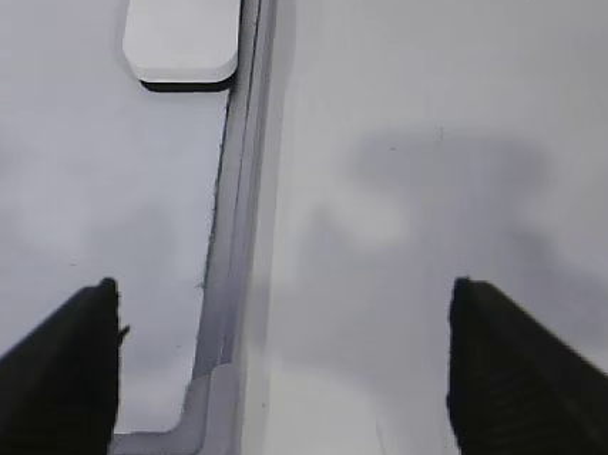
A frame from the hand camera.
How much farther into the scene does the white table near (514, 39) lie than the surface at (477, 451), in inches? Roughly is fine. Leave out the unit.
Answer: 12
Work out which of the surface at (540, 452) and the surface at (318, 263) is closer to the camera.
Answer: surface at (540, 452)
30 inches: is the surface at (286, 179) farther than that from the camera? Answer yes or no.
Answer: No.
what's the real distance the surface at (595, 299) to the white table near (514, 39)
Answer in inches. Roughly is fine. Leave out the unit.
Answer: 7
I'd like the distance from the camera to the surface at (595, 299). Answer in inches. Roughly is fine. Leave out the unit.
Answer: 13
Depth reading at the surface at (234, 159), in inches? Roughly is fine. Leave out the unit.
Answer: 14
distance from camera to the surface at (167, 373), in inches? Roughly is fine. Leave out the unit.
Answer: 12
